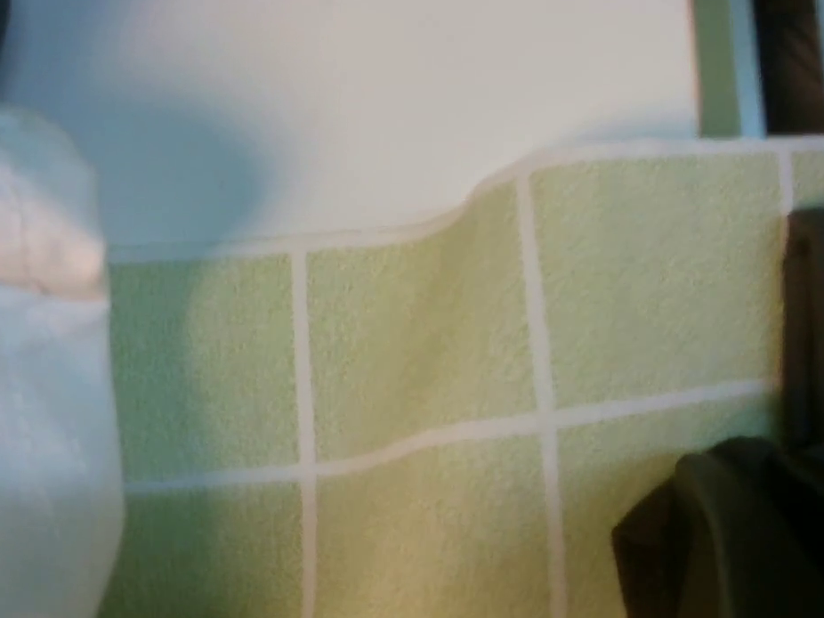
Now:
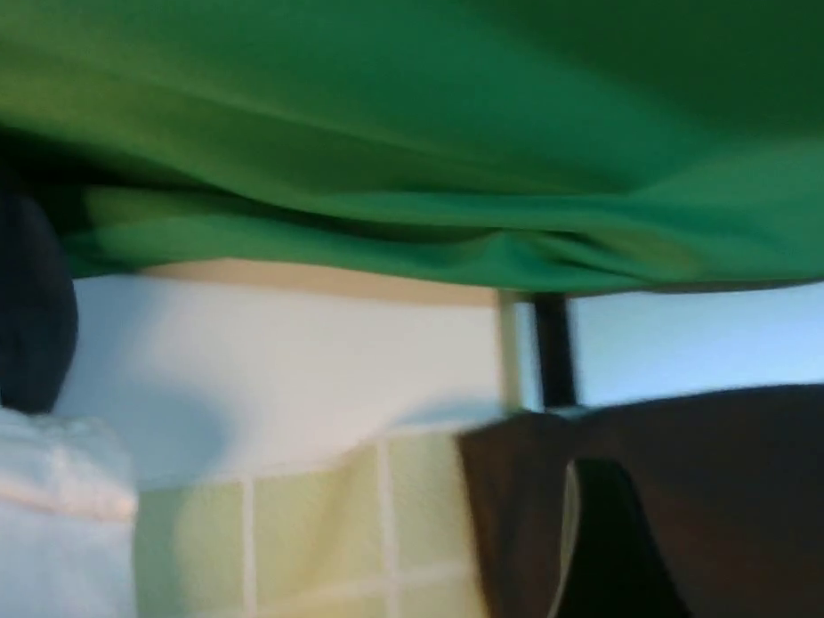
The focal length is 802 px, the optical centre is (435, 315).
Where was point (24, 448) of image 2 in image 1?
out of view
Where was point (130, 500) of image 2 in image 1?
[93, 250]
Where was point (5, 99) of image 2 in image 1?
out of view
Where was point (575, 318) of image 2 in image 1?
out of view
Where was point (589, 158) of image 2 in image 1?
out of view
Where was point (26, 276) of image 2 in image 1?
out of view
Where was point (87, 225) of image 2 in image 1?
out of view
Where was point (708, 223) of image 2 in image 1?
out of view
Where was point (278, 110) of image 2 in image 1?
out of view
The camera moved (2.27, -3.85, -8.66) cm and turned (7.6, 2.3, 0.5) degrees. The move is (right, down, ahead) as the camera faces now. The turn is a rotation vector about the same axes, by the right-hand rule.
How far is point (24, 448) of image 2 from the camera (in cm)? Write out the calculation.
Same point in image 1: out of view, so can't triangulate
Depth ≈ 18.1 cm
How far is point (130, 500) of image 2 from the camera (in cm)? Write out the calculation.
Same point in image 1: (93, 250)
Lens distortion: small
Corrected for the turn = (93, 250) rotated by (-7.6, -2.3, -0.5) degrees = (55, 360)
Disparity in y = 360 - 500 = -140 px
Pixels from centre = 360 - 315 = 45 px
Depth = (focal length · move down - pixels from centre · move ahead) / disparity = (802 · (-3.85) - 45 · (-8.66)) / (-140) = (-3087.7 - (-389.7)) / (-140) = -2698 / (-140) = 19.3 cm
